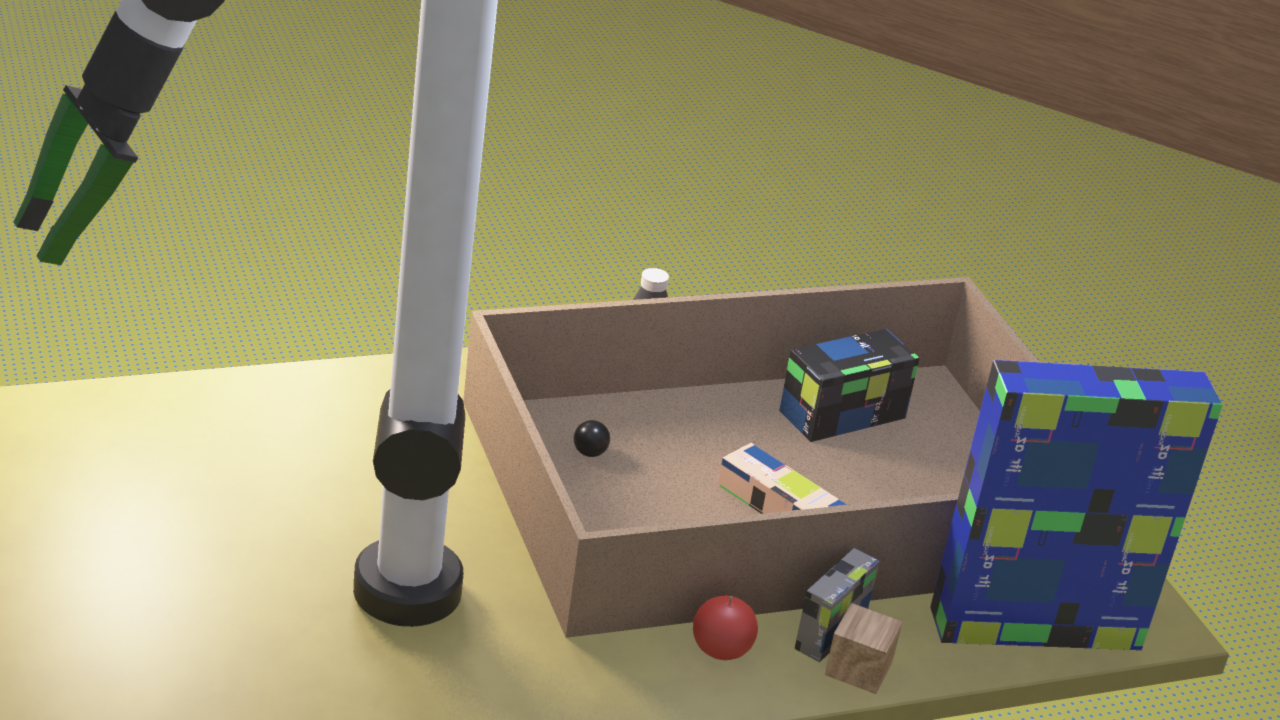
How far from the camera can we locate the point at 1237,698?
3.527 meters

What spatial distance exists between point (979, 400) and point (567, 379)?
1.586 ft

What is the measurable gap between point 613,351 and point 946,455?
39.0 centimetres

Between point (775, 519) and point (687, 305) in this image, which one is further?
point (687, 305)

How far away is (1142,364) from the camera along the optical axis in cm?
438.9

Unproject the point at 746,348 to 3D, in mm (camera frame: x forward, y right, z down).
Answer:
(2419, 122, -13)

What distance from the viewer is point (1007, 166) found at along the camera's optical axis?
5.080 meters

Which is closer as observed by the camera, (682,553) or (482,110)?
(482,110)

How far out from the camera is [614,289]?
4.380m

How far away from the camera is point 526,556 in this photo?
2.134m

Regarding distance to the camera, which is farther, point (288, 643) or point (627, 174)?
point (627, 174)

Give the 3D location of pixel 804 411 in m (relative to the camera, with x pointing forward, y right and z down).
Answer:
(2.358, 0.183, 0.057)

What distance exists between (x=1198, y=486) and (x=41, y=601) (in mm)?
2616

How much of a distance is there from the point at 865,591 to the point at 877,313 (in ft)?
1.539

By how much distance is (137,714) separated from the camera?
1.879 metres

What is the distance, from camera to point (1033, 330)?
14.599 ft

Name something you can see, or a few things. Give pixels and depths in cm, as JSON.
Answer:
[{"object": "box", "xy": [1072, 504], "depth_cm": 201.6}]

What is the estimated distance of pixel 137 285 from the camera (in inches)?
164.16
